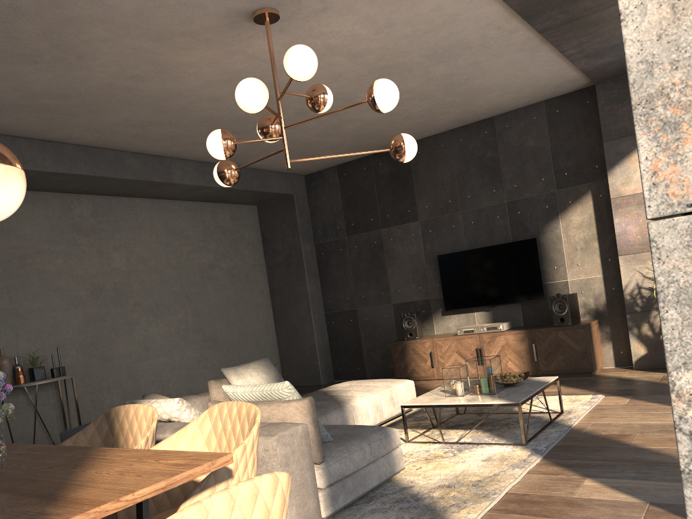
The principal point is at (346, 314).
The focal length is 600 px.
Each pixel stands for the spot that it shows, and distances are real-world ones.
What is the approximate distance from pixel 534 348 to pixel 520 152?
2.28 meters

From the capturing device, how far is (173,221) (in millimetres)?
7637

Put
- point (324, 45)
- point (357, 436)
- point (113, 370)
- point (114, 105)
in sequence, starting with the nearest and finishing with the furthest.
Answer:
point (357, 436) < point (324, 45) < point (114, 105) < point (113, 370)

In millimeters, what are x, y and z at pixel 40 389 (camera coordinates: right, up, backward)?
(-3096, -765, -6056)

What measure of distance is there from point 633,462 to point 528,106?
4677 mm

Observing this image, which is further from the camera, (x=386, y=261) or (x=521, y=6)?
(x=386, y=261)

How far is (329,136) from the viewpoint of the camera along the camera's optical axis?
270 inches

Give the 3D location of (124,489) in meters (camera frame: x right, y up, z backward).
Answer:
(-0.57, -0.45, -1.52)

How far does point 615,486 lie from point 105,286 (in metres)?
5.64

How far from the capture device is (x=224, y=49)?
167 inches

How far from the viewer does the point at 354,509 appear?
3.30 metres

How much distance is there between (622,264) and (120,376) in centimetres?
562

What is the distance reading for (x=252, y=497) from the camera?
1.21 m

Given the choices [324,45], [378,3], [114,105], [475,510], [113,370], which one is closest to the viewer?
[475,510]

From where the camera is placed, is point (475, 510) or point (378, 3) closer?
point (475, 510)

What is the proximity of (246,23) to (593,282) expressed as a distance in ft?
15.1

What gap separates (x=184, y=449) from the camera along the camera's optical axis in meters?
2.39

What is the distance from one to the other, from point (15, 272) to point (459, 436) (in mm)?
4620

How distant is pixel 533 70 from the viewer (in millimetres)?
5653

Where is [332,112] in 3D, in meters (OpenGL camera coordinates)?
(-0.08, 1.23, -3.65)

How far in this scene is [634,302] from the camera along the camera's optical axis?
6.20m

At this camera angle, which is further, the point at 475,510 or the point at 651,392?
the point at 651,392

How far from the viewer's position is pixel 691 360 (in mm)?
617
